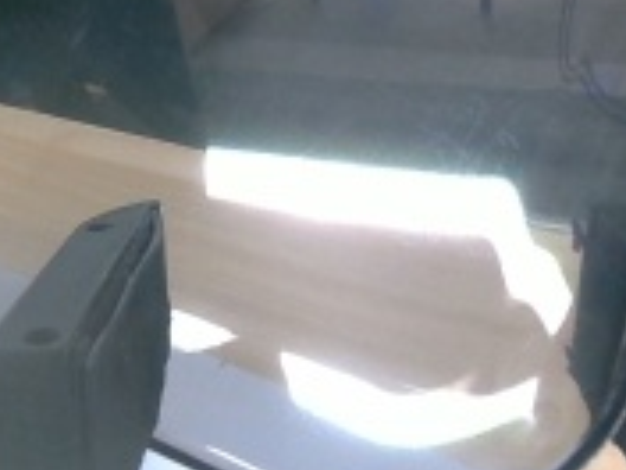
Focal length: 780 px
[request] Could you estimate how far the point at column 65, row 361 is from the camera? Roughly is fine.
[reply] ~7 cm
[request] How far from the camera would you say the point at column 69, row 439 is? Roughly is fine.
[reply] ~7 cm
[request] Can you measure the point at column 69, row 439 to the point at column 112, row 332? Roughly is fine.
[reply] ~1 cm
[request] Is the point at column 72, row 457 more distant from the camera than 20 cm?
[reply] no
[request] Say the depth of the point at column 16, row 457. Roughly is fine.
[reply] ~7 cm
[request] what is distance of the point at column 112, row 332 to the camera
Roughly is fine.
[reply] ~7 cm
